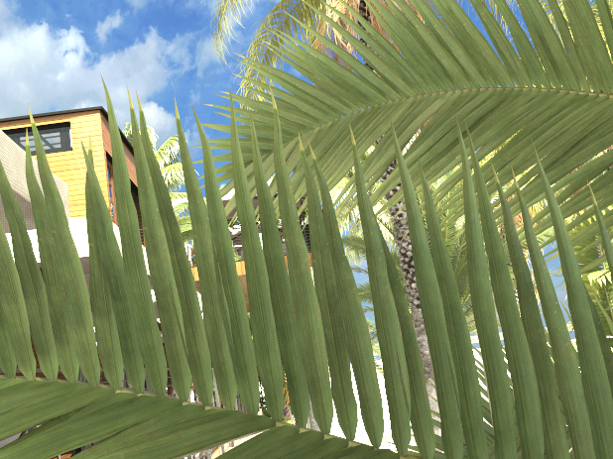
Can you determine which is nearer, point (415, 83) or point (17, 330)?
point (17, 330)

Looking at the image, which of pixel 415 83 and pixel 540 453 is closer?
pixel 540 453

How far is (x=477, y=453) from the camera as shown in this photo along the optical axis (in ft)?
1.94

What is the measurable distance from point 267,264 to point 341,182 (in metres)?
46.9

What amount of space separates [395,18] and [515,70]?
0.91 ft

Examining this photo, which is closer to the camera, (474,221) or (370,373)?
(370,373)

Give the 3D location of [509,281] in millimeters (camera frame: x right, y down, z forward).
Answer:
(150, 38, 664)

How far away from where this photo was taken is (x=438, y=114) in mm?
1607

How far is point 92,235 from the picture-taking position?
759 mm

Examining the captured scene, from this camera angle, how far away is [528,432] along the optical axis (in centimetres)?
60

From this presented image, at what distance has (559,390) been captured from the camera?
24.0 inches

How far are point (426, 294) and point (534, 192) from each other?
0.74 metres

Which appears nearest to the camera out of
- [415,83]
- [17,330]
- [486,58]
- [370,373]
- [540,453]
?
[540,453]

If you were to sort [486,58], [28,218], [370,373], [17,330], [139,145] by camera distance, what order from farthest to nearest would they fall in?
[28,218], [486,58], [139,145], [17,330], [370,373]

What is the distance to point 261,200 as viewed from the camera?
73 cm

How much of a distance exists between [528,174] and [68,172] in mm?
18725

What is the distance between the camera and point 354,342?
66cm

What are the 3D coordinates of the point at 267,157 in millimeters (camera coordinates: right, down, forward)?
(-91, -167, 2026)

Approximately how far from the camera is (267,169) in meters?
1.99

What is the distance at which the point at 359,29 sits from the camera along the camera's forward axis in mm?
1739

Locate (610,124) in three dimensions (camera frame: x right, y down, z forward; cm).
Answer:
(45, -16, 134)

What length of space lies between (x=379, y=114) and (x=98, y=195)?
40.3 inches
